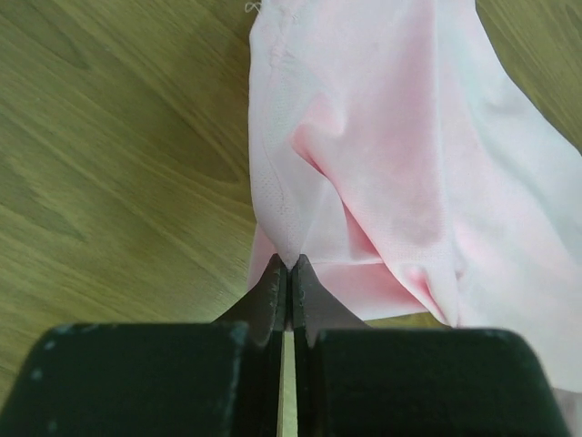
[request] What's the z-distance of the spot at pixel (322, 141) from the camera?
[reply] 20.9 cm or so.
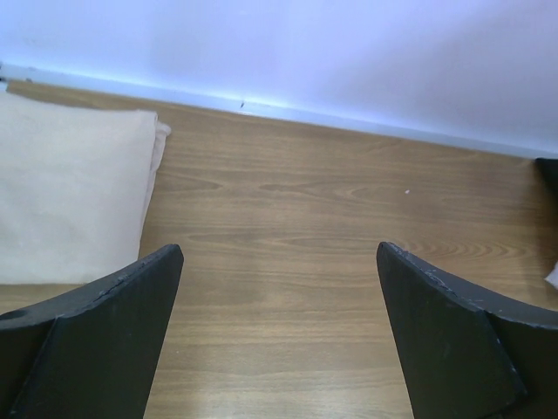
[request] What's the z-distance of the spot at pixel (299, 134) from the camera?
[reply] 50.8 cm or so.
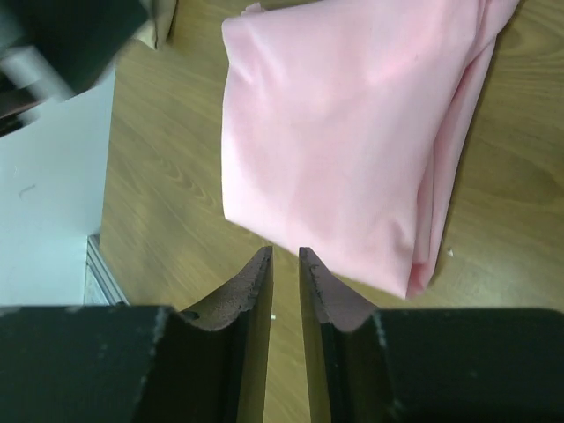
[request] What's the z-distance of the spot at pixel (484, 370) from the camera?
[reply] 3.2 cm or so.
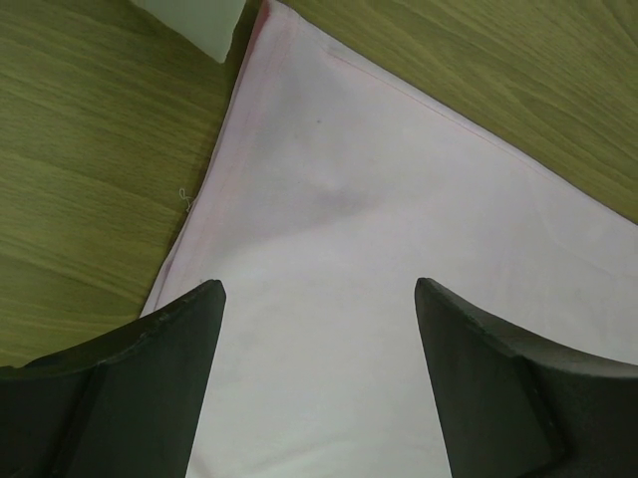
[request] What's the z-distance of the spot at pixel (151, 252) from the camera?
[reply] 22.1 cm or so.
